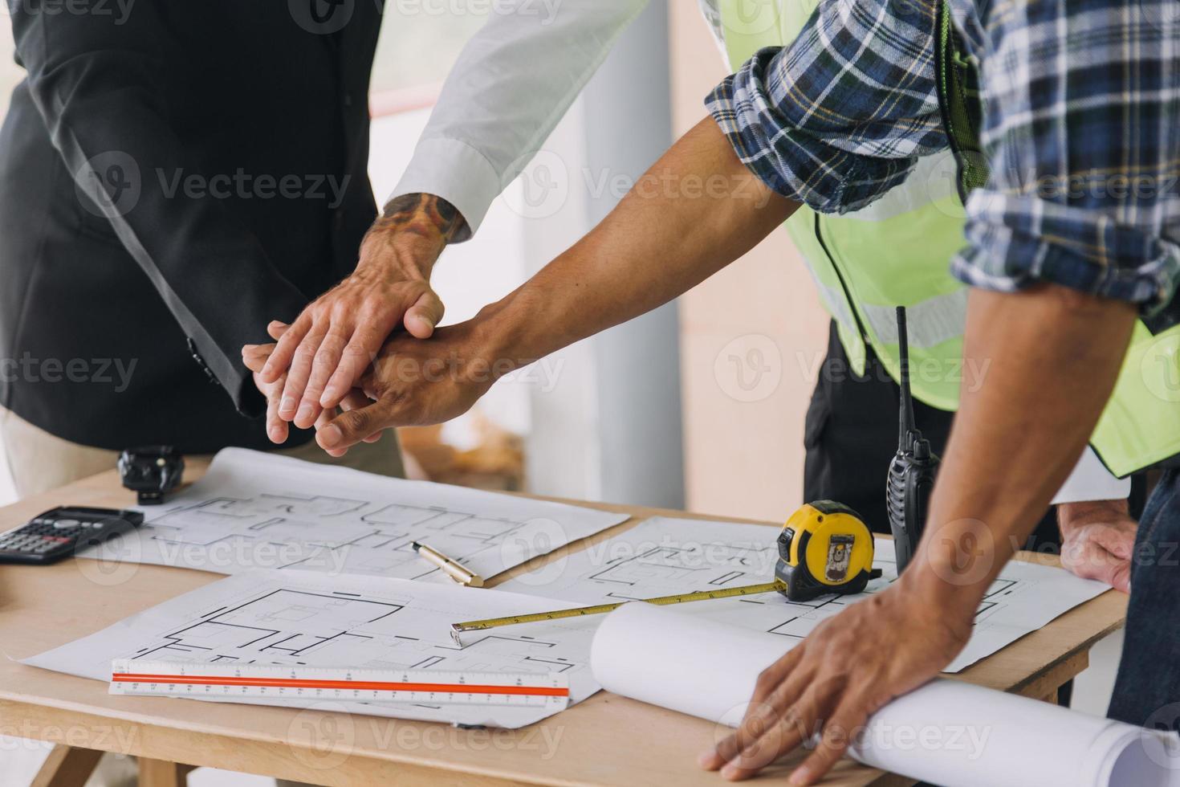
**What's the camera depth reading for the surface at (67, 423)? Answer in a sentence.**
I'd estimate 6.1 feet.

**I'd like to know which is nearer the camera: the surface at (1061, 298) or the yellow tape measure @ (798, 568). Answer in a sentence.**
The surface at (1061, 298) is nearer the lens.

**Pick the nearer of the scale ruler and the blueprint @ (753, 564). Answer in a sentence.**
That would be the scale ruler.

**In this picture, how far from the camera is the surface at (46, 452)? Tell me briefly.**
Somewhere near 6.1 feet.

**The scale ruler @ (336, 683) and the yellow tape measure @ (798, 568): distance? Tell me briefly.**
~1.1 feet

**Could you estimate how far the surface at (201, 80) is from the camera? Answer in a sentence.**
That's 6.0 feet.

**Estimate the real-world distance between the blueprint @ (753, 564) and the surface at (46, 452). Tell me briefly.**
Looks like 2.6 feet.

